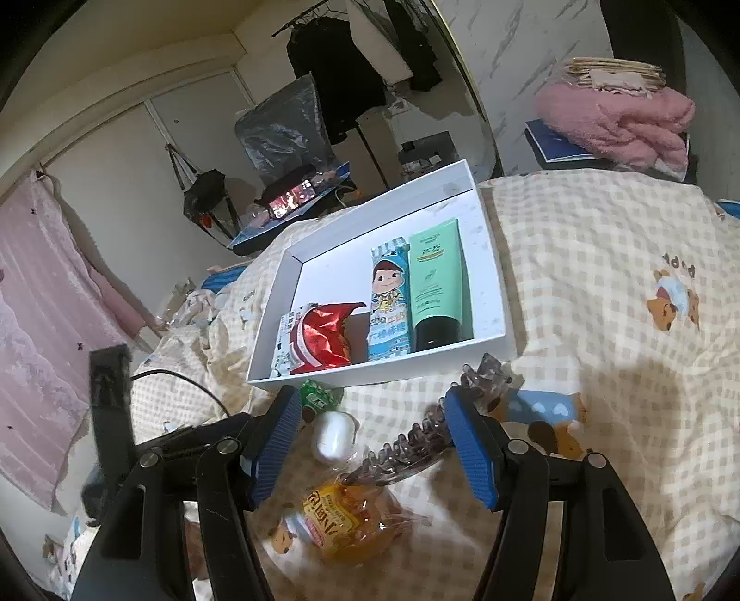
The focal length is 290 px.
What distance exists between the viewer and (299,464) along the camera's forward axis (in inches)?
8.88

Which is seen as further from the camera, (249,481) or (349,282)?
(349,282)

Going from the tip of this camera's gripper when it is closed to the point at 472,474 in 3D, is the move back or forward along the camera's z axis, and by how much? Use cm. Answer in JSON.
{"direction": "back", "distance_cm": 5.5}

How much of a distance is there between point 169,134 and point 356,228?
69.48 inches

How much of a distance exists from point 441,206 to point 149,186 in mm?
1678

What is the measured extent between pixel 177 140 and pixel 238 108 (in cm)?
58.6

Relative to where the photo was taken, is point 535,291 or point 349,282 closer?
point 535,291

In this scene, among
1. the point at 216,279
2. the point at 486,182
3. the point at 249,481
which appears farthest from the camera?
the point at 216,279

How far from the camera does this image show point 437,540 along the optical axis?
13.0 centimetres

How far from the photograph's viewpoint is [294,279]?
1.245 ft

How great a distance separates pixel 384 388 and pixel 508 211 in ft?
0.63

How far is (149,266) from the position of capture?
3.872 ft

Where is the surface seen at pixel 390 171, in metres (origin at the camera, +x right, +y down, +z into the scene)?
(0.113, -0.946, 1.694)

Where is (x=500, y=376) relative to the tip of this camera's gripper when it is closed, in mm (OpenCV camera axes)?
(67, -4, 11)

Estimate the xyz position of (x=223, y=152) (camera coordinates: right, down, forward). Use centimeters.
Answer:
(-98.6, -108.7, 147.1)

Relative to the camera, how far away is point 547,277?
0.17 m

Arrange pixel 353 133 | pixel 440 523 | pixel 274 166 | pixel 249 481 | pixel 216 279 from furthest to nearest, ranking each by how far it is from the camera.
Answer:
pixel 353 133, pixel 274 166, pixel 216 279, pixel 440 523, pixel 249 481

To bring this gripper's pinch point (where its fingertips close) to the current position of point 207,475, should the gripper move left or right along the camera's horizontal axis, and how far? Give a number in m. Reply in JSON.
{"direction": "left", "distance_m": 0.045}

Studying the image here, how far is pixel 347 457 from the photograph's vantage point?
0.21 meters

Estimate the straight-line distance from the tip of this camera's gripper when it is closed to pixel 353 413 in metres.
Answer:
0.12

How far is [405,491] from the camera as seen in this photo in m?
0.16

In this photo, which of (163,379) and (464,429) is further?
(163,379)

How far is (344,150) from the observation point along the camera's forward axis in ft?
5.05

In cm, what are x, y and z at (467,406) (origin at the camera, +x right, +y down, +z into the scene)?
(3.4, 3.2, 9.5)

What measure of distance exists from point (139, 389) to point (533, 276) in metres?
0.67

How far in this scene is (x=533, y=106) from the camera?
0.76 m

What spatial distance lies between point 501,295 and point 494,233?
0.09 meters
